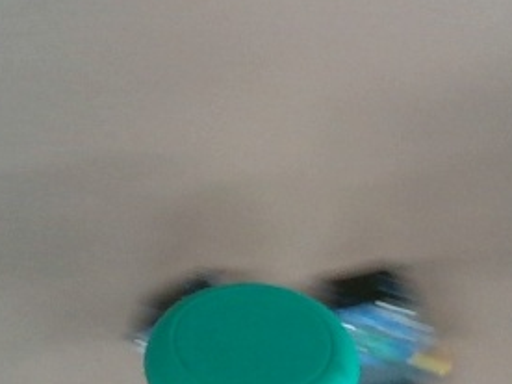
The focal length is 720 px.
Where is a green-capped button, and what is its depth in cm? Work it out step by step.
Location: (253, 364)
Edge pixels: (145, 365), (357, 365)
Size in the image = 357 - 145 = 212 px
Real size: about 4.0 cm
Depth = focal length * real size / size in the image = 720 * 4.0 / 212 = 13.6 cm
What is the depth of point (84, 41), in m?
0.25
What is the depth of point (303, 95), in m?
0.26
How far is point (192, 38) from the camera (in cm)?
25.2
